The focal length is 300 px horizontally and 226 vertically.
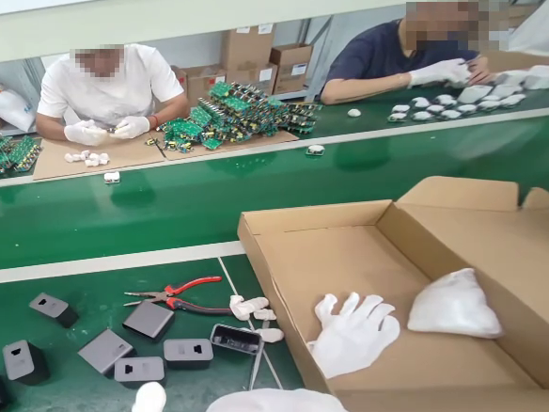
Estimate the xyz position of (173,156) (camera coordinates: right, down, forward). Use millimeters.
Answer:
(-271, -195, 855)

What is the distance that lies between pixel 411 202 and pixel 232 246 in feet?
0.977

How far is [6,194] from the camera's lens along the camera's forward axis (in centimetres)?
75.7

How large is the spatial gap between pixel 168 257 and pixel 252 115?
0.613 metres

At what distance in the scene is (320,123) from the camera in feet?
3.630

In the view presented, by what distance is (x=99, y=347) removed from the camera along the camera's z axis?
307 millimetres

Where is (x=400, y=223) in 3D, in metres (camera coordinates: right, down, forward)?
(0.188, 0.044, 0.626)

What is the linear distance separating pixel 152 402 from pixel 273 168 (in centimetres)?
108.5

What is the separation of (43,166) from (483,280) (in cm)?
96.2

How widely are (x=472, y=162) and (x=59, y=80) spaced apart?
1906 millimetres

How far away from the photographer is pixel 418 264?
1.963 ft

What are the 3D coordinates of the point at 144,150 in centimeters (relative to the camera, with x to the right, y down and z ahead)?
(-36.8, -23.1, 87.1)

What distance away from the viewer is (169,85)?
1.053m

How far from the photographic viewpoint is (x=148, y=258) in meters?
0.519

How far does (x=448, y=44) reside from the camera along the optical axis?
4.501 ft

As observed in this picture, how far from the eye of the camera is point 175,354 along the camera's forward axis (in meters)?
0.309

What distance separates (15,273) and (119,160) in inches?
20.73

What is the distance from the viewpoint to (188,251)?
54.8 cm
